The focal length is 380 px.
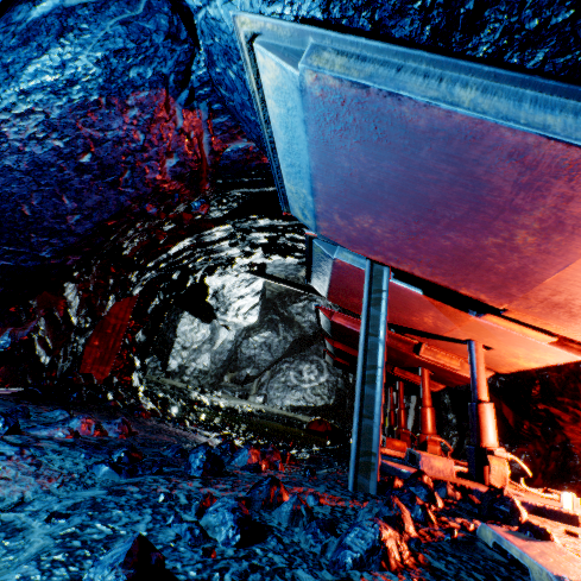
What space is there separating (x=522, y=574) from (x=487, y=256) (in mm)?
1573

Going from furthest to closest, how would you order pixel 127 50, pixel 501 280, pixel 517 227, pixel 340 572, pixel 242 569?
pixel 127 50, pixel 501 280, pixel 517 227, pixel 340 572, pixel 242 569

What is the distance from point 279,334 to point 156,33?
52.5 feet

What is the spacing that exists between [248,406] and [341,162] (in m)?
13.6

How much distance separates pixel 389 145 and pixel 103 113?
2.82 metres

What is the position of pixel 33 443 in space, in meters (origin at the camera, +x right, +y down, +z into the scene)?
(-1.68, 1.00, 2.56)

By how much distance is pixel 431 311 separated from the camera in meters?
4.12

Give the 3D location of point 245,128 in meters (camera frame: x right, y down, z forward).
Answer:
(-0.36, -1.32, 3.09)

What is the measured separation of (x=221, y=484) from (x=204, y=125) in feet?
10.8

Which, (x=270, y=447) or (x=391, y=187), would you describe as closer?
(x=391, y=187)

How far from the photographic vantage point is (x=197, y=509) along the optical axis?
1.73 m

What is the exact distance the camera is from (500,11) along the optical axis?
4.39ft

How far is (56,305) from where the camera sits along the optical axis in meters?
5.25

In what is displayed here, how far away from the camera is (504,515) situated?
8.23ft

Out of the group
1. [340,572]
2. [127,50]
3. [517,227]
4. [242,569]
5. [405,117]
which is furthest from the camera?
[127,50]

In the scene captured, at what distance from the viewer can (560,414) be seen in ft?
20.9

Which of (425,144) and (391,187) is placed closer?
(425,144)

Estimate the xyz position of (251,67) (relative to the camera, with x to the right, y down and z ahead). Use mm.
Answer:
(-196, -1133, 1920)

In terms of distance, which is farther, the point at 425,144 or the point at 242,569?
the point at 425,144

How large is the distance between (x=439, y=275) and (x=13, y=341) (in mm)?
4864

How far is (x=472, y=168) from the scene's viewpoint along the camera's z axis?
66.1 inches

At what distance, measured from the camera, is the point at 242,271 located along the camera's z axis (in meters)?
11.8

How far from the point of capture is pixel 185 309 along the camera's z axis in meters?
15.5
